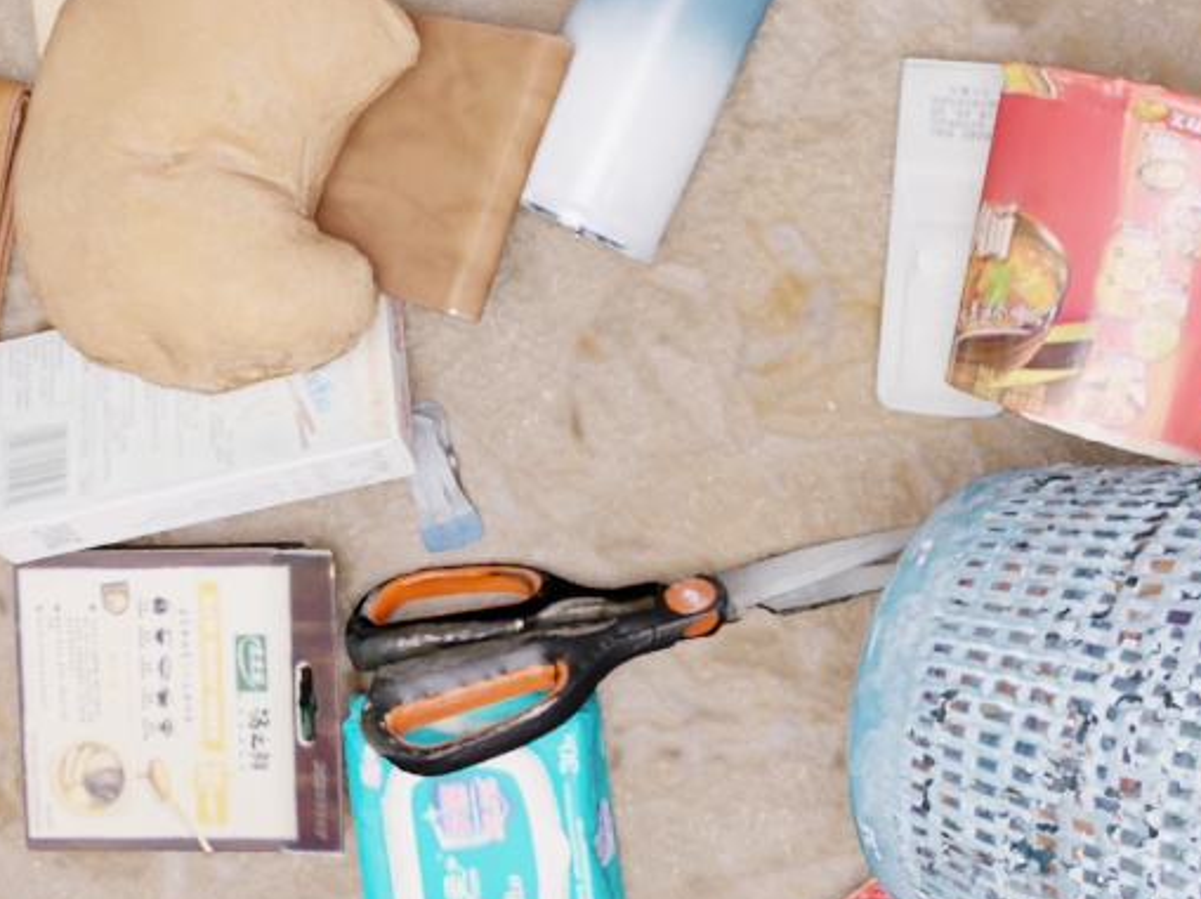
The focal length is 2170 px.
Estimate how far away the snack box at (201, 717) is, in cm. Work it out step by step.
Opposite edges: (19, 694), (350, 694)
Physical span across the view ~ 12.3 cm
Span in pixels = 350 - 19 = 331 px
Depth = focal length * physical span / span in pixels = 2170 * 12.3 / 331 = 80.6 cm
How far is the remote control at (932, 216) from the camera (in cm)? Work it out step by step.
Opposite edges: (940, 60), (938, 417)
Physical span across the view ~ 12.8 cm
Span in pixels = sqrt((940 - 938)**2 + (417 - 60)**2) = 357 px
Depth = focal length * physical span / span in pixels = 2170 * 12.8 / 357 = 77.8 cm
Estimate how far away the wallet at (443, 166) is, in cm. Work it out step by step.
Opposite edges: (484, 22), (390, 297)
Physical span across the view ~ 10.2 cm
Span in pixels = sqrt((484 - 390)**2 + (297 - 22)**2) = 291 px
Depth = focal length * physical span / span in pixels = 2170 * 10.2 / 291 = 76.1 cm
